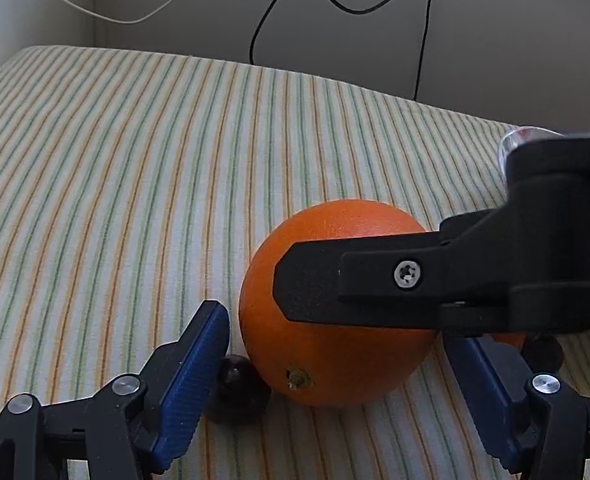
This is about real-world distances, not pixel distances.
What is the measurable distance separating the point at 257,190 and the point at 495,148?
195mm

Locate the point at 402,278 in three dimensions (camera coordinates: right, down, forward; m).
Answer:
(0.019, 0.007, 0.068)

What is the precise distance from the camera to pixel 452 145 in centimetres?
25.5

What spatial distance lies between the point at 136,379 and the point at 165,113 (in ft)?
0.565

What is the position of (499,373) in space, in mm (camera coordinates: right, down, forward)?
(46, 32, 77)

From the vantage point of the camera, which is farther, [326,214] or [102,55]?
[102,55]

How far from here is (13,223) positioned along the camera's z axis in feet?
0.477

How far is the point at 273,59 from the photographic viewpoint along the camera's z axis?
441mm

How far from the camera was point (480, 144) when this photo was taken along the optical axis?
10.50 inches

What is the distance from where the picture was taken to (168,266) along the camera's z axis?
0.503 feet

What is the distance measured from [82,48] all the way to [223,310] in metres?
0.249

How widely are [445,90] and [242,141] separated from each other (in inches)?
15.26

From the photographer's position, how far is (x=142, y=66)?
23.9cm

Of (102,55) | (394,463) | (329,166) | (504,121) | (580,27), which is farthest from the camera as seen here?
(504,121)

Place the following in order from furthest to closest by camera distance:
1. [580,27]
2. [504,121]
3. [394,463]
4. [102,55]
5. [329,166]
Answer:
[504,121] > [580,27] > [102,55] > [329,166] > [394,463]

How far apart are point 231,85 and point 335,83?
79 millimetres

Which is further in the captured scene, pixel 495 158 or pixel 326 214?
pixel 495 158

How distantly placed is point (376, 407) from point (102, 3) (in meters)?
0.489

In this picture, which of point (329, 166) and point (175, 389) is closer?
point (175, 389)

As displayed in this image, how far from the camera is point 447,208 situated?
0.692ft

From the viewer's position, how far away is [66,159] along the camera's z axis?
0.175 m

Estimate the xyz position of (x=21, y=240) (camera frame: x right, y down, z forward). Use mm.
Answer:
(-122, 3, 142)

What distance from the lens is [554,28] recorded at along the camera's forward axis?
0.389 meters
